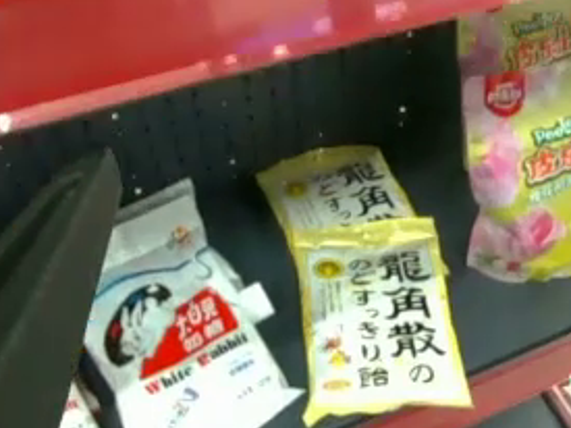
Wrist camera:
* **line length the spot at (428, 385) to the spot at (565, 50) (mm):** 345
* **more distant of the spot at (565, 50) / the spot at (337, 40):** spot at (565, 50)
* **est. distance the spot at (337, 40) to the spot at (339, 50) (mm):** 426
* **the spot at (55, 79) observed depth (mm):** 208
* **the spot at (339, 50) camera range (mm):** 642
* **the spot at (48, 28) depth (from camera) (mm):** 204
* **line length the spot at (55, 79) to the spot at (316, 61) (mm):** 455
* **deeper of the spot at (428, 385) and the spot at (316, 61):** spot at (316, 61)
